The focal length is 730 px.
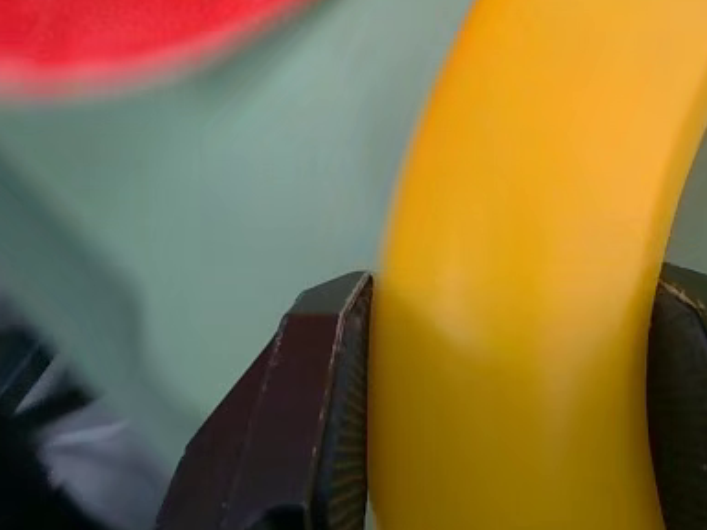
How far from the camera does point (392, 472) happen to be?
82mm

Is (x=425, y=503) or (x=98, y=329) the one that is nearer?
(x=425, y=503)

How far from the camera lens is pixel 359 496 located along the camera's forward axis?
0.247 feet

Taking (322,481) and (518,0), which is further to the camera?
(518,0)

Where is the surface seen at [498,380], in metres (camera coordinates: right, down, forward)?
(0.015, 0.012, 0.076)

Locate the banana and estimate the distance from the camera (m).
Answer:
(562,220), 0.076 m

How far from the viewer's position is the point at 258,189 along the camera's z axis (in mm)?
142

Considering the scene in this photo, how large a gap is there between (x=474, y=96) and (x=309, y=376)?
0.122 ft

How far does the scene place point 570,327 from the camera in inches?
2.95

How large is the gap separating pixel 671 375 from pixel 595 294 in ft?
0.037

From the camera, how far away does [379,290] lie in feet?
0.286

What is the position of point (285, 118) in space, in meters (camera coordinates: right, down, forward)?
(-0.013, -0.028, 0.140)

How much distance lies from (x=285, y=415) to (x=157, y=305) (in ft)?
0.298

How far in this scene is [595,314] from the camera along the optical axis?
75 millimetres

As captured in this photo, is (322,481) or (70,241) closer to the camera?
(322,481)

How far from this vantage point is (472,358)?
0.077 m

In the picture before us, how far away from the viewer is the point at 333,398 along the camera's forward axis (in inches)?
2.64
